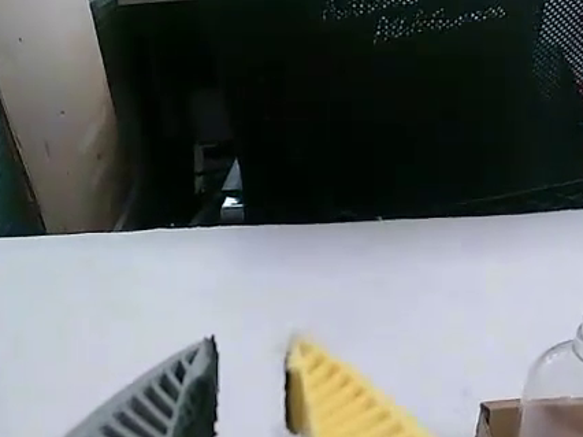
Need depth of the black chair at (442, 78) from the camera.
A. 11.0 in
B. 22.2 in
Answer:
B
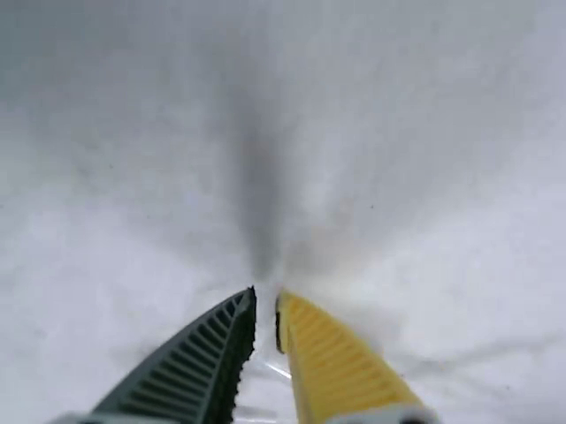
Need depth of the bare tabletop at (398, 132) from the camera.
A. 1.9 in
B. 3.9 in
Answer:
B
